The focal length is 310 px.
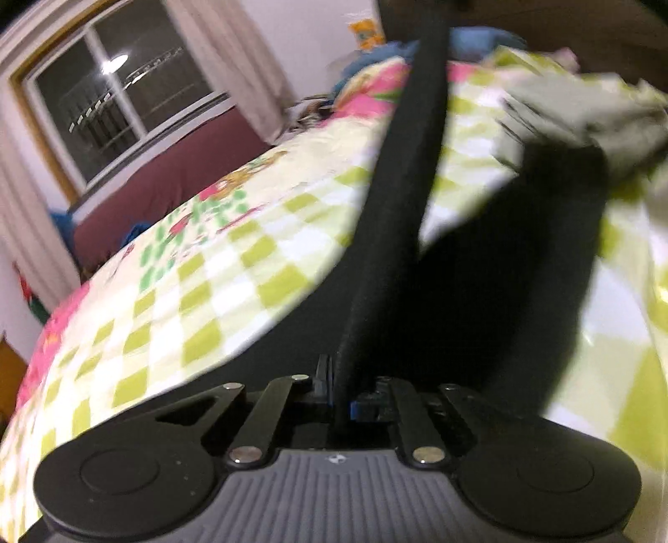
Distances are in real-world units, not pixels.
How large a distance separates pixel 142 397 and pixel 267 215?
0.377 meters

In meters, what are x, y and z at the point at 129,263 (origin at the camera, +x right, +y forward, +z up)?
(-0.625, 0.797, 0.082)

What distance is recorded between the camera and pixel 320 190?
1.850 feet

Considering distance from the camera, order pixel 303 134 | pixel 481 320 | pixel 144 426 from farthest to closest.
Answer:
pixel 303 134 → pixel 481 320 → pixel 144 426

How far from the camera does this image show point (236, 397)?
3.35 inches

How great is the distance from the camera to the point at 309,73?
1857 millimetres

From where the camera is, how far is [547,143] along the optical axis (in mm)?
267

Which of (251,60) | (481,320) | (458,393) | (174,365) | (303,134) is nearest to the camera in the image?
(458,393)

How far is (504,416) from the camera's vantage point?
2.79 inches

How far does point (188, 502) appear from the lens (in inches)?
1.69

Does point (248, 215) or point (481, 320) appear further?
point (248, 215)

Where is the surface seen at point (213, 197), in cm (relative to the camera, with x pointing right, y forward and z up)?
(-37.8, 89.1, 28.8)

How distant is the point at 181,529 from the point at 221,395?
0.166 feet

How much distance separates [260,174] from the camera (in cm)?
79.8

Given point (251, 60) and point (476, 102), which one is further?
point (251, 60)

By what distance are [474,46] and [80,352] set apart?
1.116m

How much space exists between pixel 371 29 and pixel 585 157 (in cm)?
152.7

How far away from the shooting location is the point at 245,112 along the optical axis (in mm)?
1714

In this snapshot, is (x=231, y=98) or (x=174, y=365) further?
(x=231, y=98)

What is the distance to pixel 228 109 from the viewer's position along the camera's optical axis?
175.5cm

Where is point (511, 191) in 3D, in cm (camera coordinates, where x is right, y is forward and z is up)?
(18.0, 27.1, 10.2)

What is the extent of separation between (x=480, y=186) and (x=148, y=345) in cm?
48.9

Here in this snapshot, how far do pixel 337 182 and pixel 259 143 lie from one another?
5.139 feet
